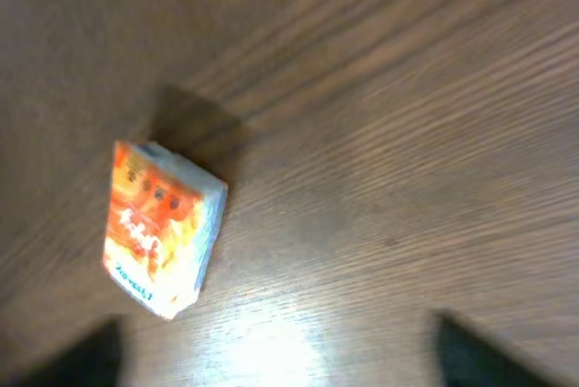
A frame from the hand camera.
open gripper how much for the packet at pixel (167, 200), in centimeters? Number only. 5.2
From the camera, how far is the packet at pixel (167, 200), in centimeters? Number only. 15.3
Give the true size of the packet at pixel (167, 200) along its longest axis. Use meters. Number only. 0.078
